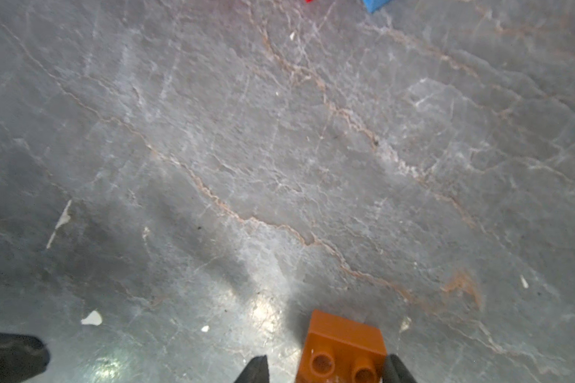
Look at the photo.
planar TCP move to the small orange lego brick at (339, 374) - 0.5 centimetres to the right; 0.2 centimetres down
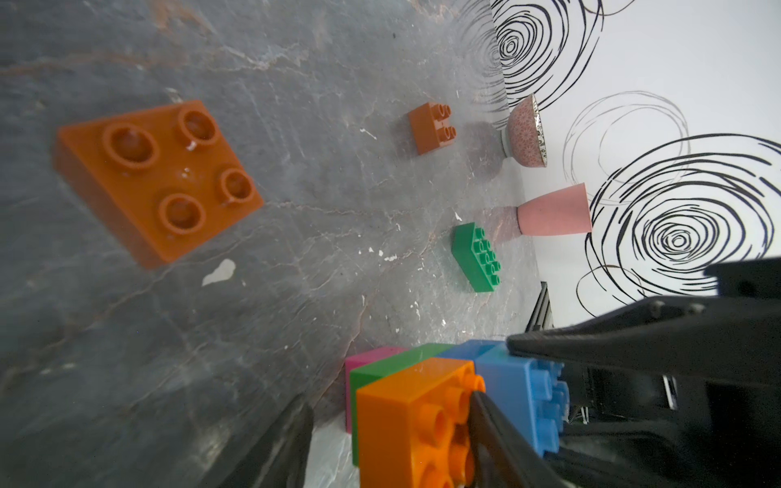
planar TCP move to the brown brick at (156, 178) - 5.6 centimetres to the left; 7.2 centimetres up
